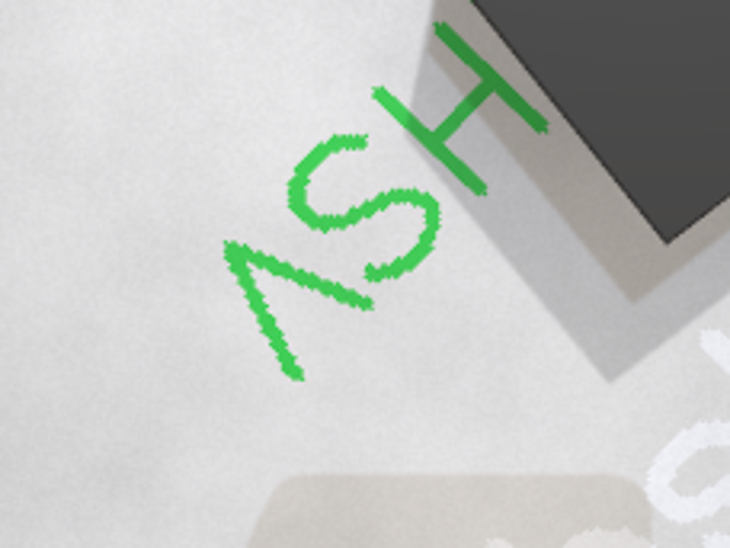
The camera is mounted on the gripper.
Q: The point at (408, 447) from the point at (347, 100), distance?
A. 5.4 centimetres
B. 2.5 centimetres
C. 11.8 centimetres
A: A.
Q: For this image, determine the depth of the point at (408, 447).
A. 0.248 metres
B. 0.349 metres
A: A.
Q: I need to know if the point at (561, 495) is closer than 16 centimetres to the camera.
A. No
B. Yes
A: A.
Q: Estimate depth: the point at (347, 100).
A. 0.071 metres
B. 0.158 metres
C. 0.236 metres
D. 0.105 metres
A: C.
